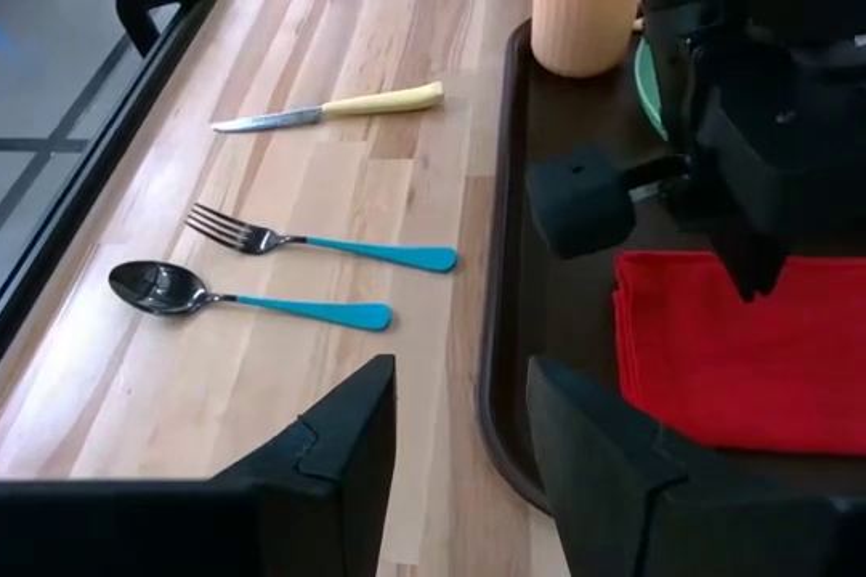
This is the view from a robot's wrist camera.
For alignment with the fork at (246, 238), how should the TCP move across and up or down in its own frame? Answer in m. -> Aligning the claw with the fork at (246, 238) in the tool frame takes 0.144 m to the left and 0.039 m down.
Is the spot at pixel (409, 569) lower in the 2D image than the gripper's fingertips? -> Yes.
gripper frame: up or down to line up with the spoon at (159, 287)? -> For pointing at the spoon at (159, 287), the required vertical shift in gripper coordinates is down.
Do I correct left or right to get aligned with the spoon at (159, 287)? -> Pretty sure it's left.
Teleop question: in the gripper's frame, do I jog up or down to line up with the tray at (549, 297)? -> In the tool frame, pointing straight at the tray at (549, 297) requires the gripper to move down.
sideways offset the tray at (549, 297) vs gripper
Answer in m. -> For the tray: 0.071 m to the right.
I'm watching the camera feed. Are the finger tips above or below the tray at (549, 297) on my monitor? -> The finger tips appear below the tray at (549, 297) in the picture.
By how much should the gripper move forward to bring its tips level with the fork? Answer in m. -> Approx. 0.286 m.
